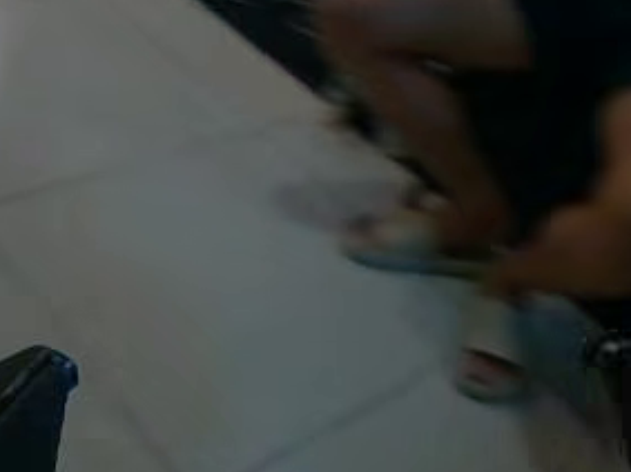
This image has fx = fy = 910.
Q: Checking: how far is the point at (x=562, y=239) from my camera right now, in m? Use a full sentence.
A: From where the picture was taken, the point at (x=562, y=239) is about 1.094 metres away.
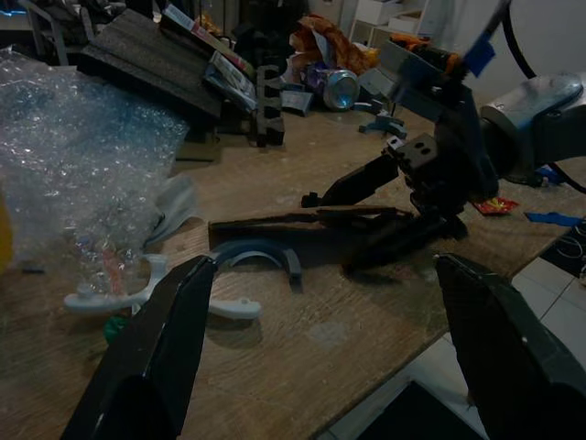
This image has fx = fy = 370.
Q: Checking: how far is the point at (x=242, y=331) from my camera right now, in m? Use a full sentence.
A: From where the picture was taken, the point at (x=242, y=331) is about 0.218 metres away.
